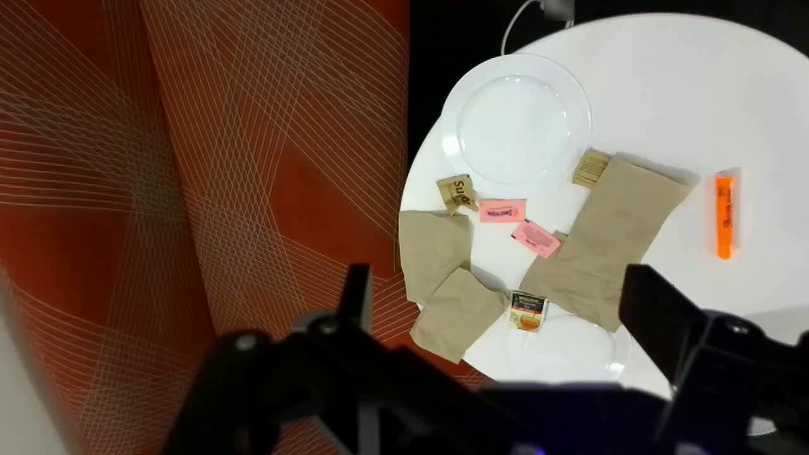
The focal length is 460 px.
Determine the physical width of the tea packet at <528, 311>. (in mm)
My estimate is 51 mm.
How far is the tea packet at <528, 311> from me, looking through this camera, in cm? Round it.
Looks like 70 cm.
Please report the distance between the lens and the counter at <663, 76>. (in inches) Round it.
The camera is 21 in from the counter at <663, 76>.
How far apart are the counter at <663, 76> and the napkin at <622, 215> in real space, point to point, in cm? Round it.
That's roughly 18 cm.
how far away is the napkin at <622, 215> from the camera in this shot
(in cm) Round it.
61 cm or so.
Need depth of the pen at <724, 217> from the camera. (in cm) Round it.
I'd estimate 58 cm.
